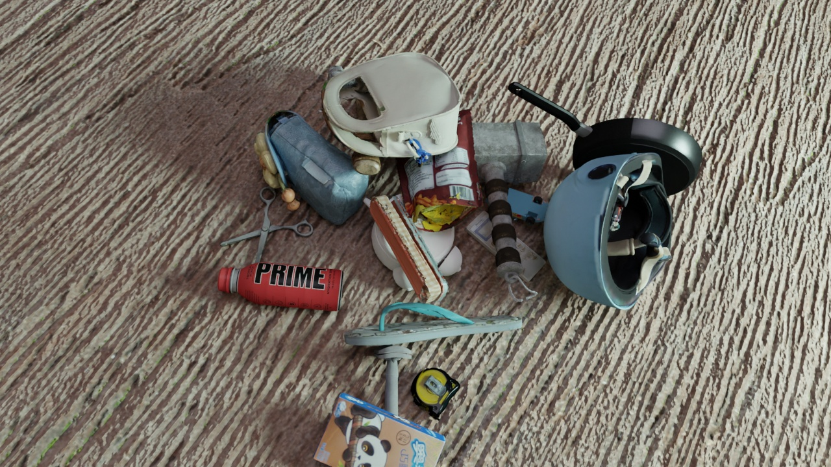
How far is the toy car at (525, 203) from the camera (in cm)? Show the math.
Edge pixels: (507, 198), (546, 211)
True span across the line of sight: about 7.0 cm
Apparent span = sqrt((546 - 507)^2 + (211 - 198)^2) = 41 px
Focal length: about 600 px
Distance from the camera = focal length * true span / apparent span = 600 * 7.0 / 41 = 102.4 cm
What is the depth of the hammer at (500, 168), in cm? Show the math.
Edge pixels: (506, 122), (522, 301)
True span across the line of sight: about 28.6 cm
Apparent span = sqrt((522 - 506)^2 + (301 - 122)^2) = 180 px
Distance from the camera = focal length * true span / apparent span = 600 * 28.6 / 180 = 95.3 cm
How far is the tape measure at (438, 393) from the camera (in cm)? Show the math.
Edge pixels: (444, 370), (420, 406)
True span across the line of sight: about 6.1 cm
Apparent span = sqrt((444 - 420)^2 + (406 - 370)^2) = 43 px
Distance from the camera = focal length * true span / apparent span = 600 * 6.1 / 43 = 85.1 cm
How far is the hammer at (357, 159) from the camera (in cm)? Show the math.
Edge pixels: (330, 66), (372, 176)
True span across the line of sight: about 19.4 cm
Apparent span = sqrt((372 - 330)^2 + (176 - 66)^2) = 118 px
Distance from the camera = focal length * true span / apparent span = 600 * 19.4 / 118 = 98.6 cm
